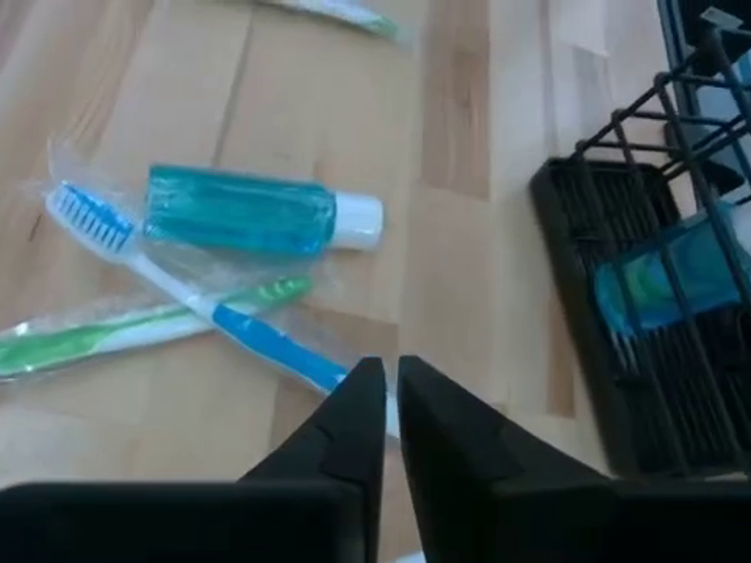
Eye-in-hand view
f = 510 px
Q: Which way should the camera pan to push the blue brush at [205, 305] further from the centre of the view, right or left?
A: Right.
Q: Pushing it away from the image centre, which direction does the teal tube go: right or left?
A: Left.
Q: If air were blown at the blue brush at [205, 305] from the outside inward toward the photo's middle, which way would the blue brush at [205, 305] be pushed, right or left?
A: Right.
